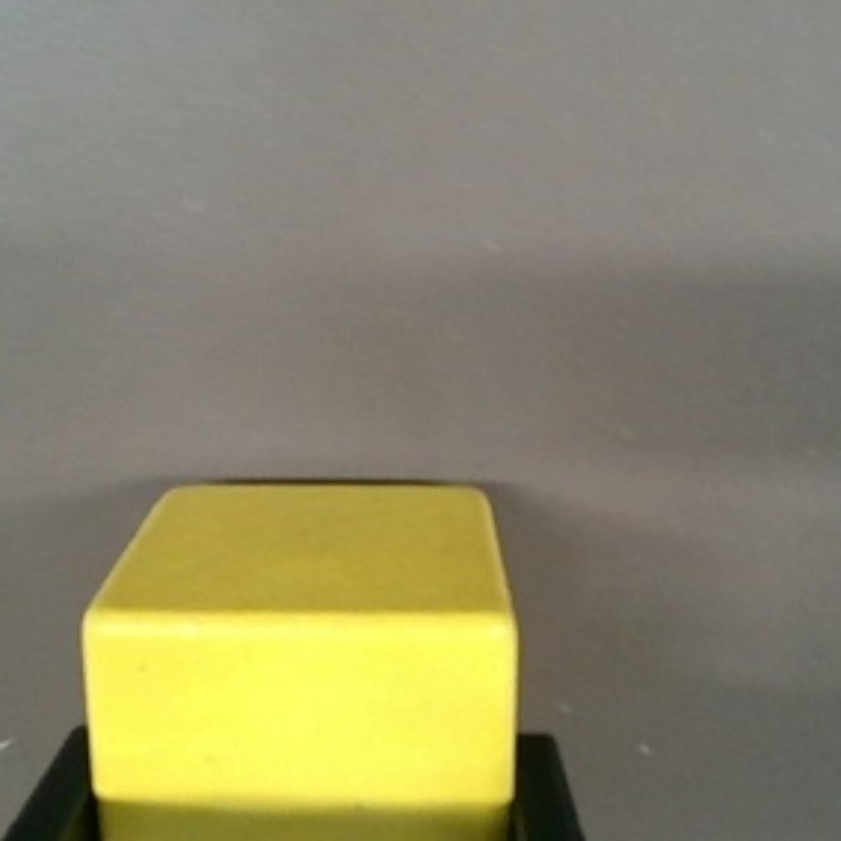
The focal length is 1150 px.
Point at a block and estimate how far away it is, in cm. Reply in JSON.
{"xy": [300, 644], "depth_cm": 13.1}
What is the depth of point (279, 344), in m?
0.18
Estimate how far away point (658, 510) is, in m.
0.18
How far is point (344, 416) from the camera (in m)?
0.18
